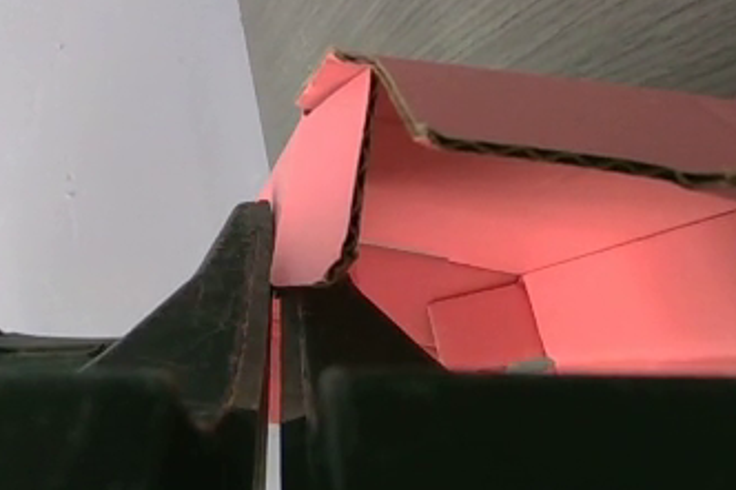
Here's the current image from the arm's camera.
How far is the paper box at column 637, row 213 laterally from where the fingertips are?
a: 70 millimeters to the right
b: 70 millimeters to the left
a
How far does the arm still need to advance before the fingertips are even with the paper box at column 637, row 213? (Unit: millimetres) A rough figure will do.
14 millimeters
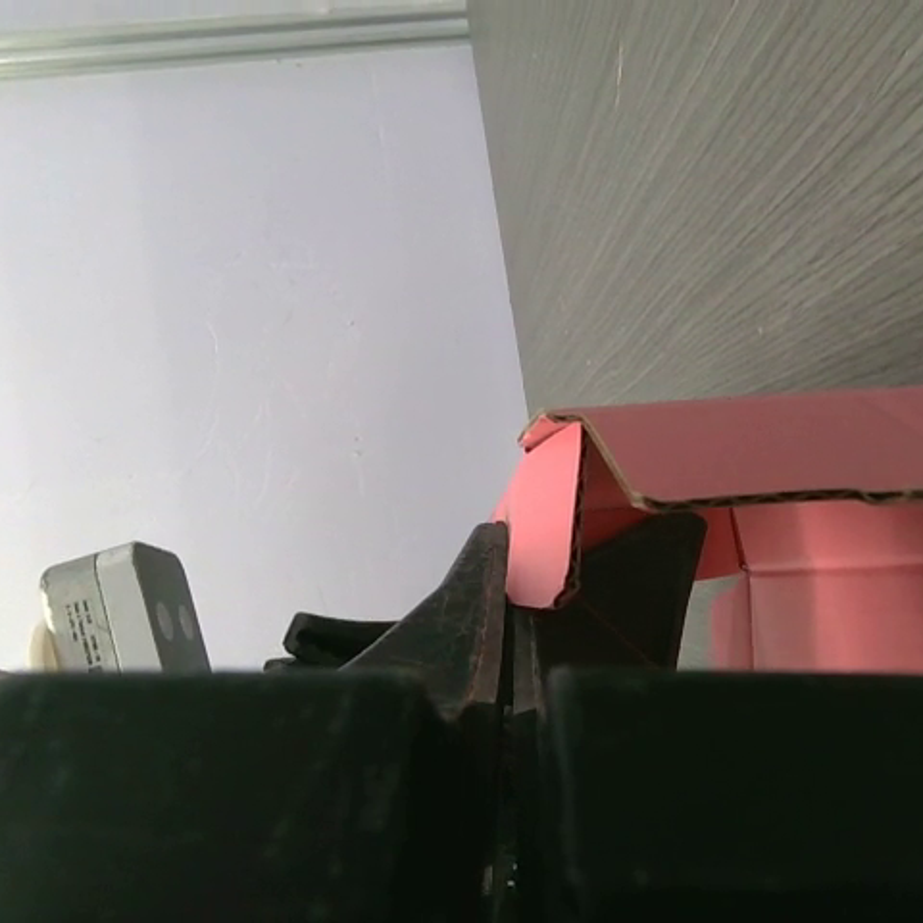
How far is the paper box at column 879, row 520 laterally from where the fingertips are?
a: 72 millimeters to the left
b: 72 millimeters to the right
b
